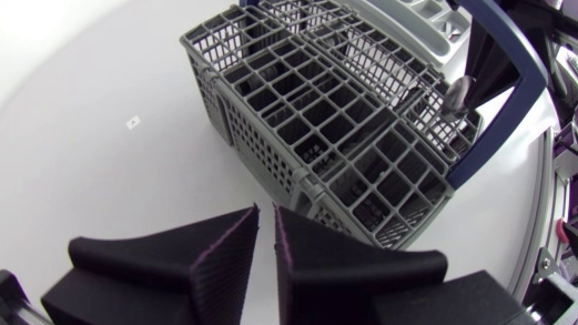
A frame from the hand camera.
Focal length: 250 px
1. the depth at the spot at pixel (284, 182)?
17.6 centimeters
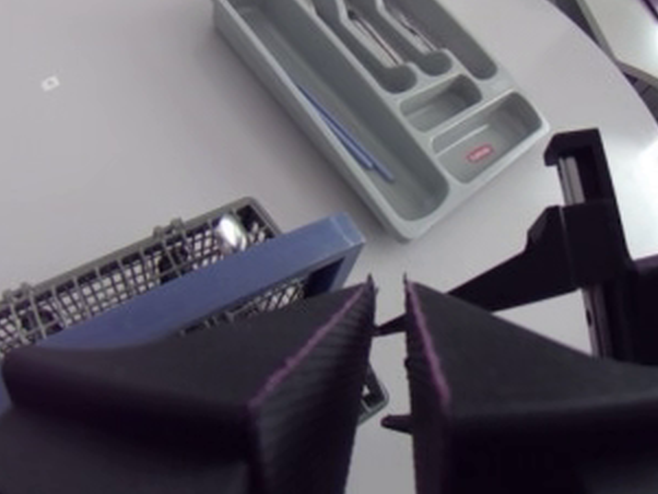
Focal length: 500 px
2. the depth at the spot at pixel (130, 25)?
49.3 centimeters
